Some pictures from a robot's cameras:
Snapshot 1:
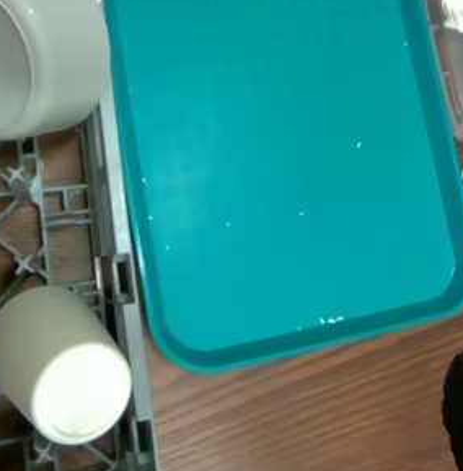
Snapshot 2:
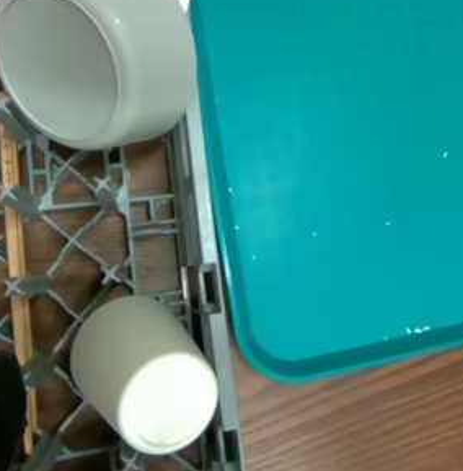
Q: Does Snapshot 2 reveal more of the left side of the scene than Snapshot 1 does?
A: Yes.
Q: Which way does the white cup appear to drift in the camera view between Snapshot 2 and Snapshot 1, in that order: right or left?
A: Left.
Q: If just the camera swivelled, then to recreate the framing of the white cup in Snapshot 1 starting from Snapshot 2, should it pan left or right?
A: Right.
